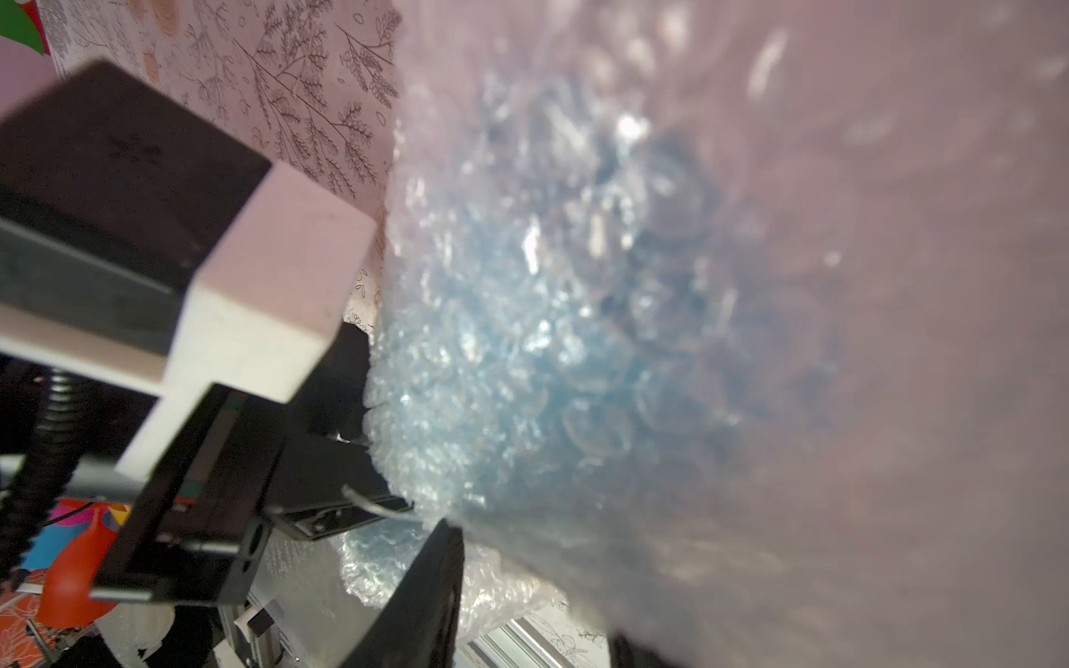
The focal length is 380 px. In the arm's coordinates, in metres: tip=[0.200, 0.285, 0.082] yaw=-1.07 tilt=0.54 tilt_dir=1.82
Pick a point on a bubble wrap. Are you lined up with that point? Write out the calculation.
Bubble wrap: pixel (362, 546)
Spot straight below the gripper: (619, 405)
Error right in the picture ≈ -0.079 m
Error up in the picture ≈ -0.049 m
Picture right, in the arm's axes = (cos(yaw), sin(yaw)) = (cos(-1.07), sin(-1.07)) = (0.480, -0.877)
Picture up, in the arm's axes = (-sin(yaw), cos(yaw)) = (0.877, 0.480)
Move = error right × picture right + error up × picture up = -0.079 × (0.480, -0.877) + (-0.049) × (0.877, 0.480) = (-0.081, 0.046) m
Target = tip + move = (0.200, 0.285) + (-0.081, 0.046) = (0.119, 0.331) m
Distance to move = √((-0.081)² + 0.046²) = 0.093 m
Lined up (within 0.02 m)? 0.093 ≥ 0.02, so no
